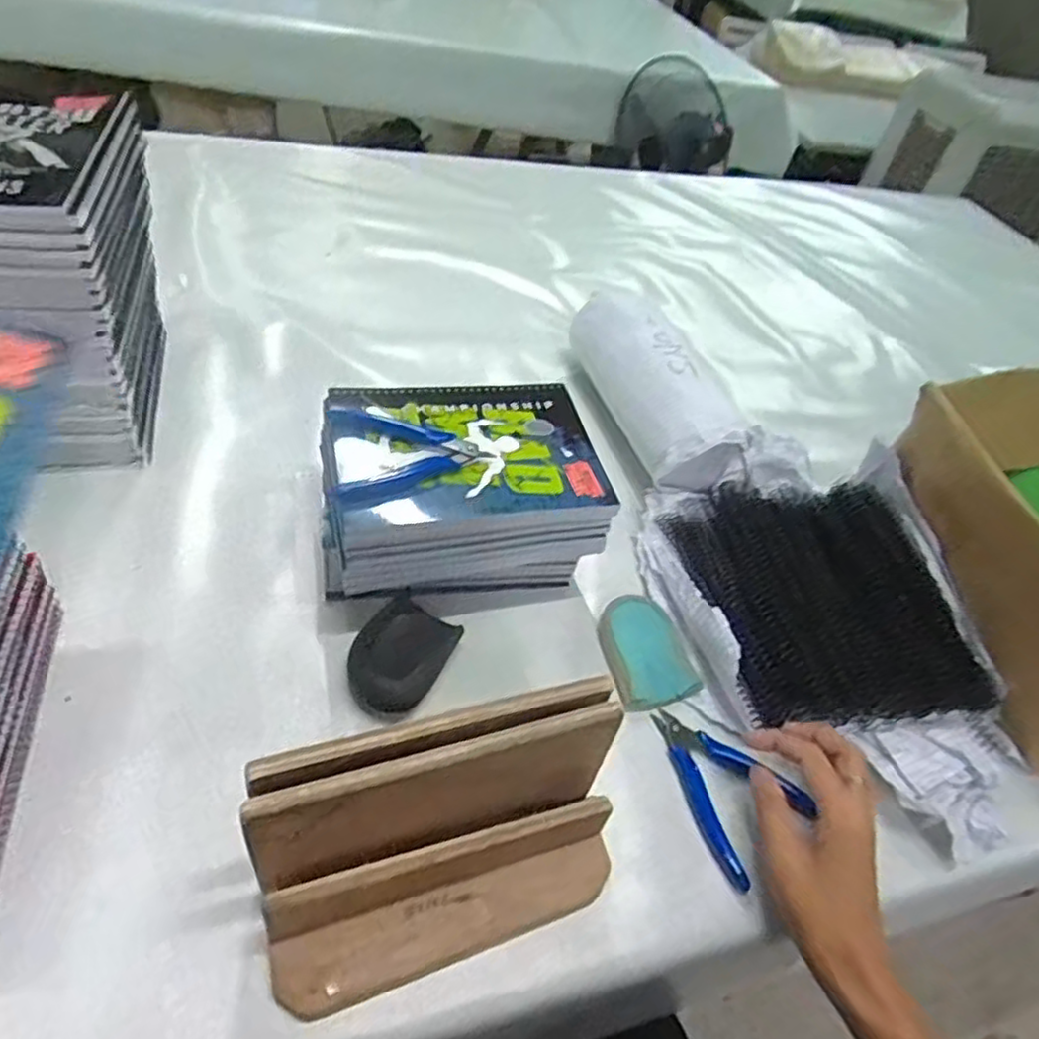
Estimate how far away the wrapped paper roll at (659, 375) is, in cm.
75.4
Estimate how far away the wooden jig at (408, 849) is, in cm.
39.6
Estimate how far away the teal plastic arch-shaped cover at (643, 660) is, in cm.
56.0
